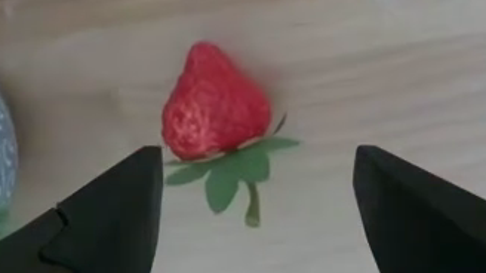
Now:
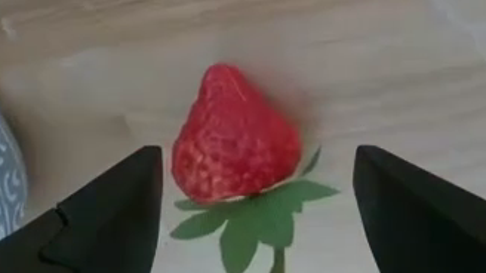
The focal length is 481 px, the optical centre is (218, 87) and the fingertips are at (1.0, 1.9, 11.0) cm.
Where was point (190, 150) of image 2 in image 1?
[181, 108]
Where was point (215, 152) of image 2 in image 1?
[203, 108]
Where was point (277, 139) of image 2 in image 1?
[253, 102]
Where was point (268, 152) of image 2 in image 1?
[246, 112]
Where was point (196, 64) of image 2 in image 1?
[180, 42]
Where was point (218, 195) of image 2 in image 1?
[205, 145]
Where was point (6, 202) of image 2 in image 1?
[4, 166]
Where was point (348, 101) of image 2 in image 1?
[310, 75]
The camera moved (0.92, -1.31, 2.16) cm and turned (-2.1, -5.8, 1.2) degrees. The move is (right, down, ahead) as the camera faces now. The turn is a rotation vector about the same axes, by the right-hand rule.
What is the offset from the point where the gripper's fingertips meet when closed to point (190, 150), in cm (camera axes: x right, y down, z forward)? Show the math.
Match in image 1: (181, 108)
Lens distortion: small
Without the rotation = (181, 108) rotated by (2.1, 5.8, -1.2) degrees = (230, 91)
Parallax in y = 91 - 150 = -59 px
Pixels from centre = 91 - 87 = 4 px
Depth = (focal length × move down - pixels from centre × move ahead) / parallax = (481 × (-1.31) - 4 × 2.16) / (-59) = (-630.11 - 8.64) / (-59) = -638.75 / (-59) = 10.8 cm
Right of the camera = (x - centre x) × depth / focal length = (190 - 218) × 10.8 / 481 = -0.6 cm
Down from the camera = (y - centre y) × depth / focal length = (150 - 87) × 10.8 / 481 = 1.4 cm
From the fingertips = (right, down, depth) - fingertips = (-0.6, 1.4, 10.8) - (1.0, 1.9, 11.0) = (-1.6, -0.5, -0.2) cm
Would the fingertips close on that exact spot? yes
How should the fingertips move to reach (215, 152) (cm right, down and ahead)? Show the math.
Match in image 1: (203, 108)
Lens distortion: small
Without the rotation = (203, 108) rotated by (2.1, 5.8, -1.2) degrees = (252, 90)
Parallax in y = 90 - 152 = -62 px
Pixels from centre = 90 - 87 = 3 px
Depth = (focal length × move down - pixels from centre × move ahead) / parallax = (481 × (-1.31) - 3 × 2.16) / (-62) = (-630.11 - 6.48) / (-62) = -636.59 / (-62) = 10.3 cm
Right of the camera = (x - centre x) × depth / focal length = (215 - 218) × 10.3 / 481 = -0.1 cm
Down from the camera = (y - centre y) × depth / focal length = (152 - 87) × 10.3 / 481 = 1.4 cm
From the fingertips = (right, down, depth) - fingertips = (-0.1, 1.4, 10.3) - (1.0, 1.9, 11.0) = (-1.1, -0.5, -0.7) cm
Would the fingertips close on that exact spot? yes
